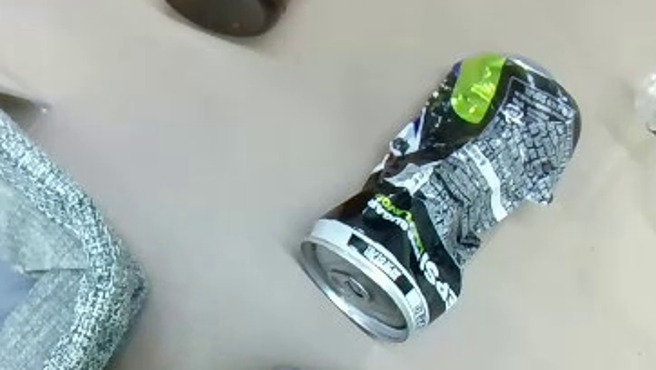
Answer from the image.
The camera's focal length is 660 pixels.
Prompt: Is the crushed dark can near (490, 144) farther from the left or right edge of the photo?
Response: left

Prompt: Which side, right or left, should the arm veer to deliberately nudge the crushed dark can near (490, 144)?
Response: right

